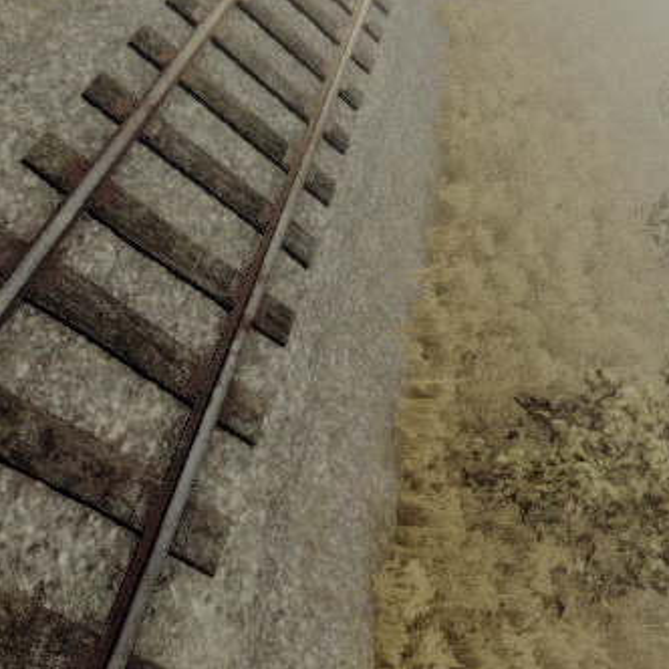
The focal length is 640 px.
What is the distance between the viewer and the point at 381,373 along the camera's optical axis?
6427 millimetres

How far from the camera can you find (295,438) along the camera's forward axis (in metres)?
5.18

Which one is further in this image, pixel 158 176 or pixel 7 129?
pixel 158 176

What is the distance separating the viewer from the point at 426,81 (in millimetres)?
10300

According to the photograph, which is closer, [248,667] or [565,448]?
[248,667]

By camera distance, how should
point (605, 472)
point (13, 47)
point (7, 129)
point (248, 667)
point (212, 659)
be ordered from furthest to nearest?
point (605, 472)
point (13, 47)
point (7, 129)
point (248, 667)
point (212, 659)

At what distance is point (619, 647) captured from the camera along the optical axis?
754 cm

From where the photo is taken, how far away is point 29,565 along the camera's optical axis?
3397mm

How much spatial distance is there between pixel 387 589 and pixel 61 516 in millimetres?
2770

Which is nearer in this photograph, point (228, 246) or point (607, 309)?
point (228, 246)

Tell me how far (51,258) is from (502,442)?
554 centimetres

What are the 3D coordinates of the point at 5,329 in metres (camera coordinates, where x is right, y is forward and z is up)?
(-2.08, 3.83, 0.03)

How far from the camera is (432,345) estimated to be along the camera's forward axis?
7.60 m

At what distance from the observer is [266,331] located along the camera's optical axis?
5.30 metres

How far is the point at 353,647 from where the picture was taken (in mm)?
4893

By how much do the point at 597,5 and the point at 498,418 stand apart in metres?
20.8

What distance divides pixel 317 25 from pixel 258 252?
14.1 ft

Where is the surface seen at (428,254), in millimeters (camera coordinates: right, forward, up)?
(1147, 8427, 1033)

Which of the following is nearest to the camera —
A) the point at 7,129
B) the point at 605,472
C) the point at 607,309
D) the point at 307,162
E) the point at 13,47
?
the point at 7,129

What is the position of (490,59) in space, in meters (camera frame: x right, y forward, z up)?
(3.05, 13.25, 5.54)

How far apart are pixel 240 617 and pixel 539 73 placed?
1365 cm

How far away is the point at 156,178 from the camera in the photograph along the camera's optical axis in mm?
5266

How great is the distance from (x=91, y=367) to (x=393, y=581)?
2937 mm
